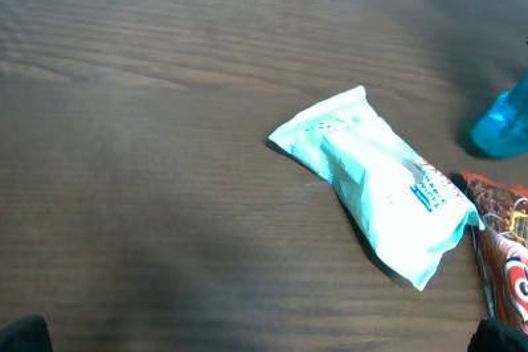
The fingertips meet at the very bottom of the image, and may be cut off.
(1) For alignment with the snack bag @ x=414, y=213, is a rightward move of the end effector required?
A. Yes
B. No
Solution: A.
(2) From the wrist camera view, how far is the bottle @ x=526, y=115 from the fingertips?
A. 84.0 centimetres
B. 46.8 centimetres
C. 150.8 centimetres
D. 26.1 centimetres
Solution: D.
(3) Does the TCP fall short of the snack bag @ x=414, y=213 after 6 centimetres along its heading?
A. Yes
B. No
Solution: A.
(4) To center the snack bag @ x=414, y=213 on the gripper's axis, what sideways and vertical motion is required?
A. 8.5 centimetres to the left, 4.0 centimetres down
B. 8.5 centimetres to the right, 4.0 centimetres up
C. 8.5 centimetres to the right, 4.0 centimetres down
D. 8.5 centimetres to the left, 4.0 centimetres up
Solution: C.
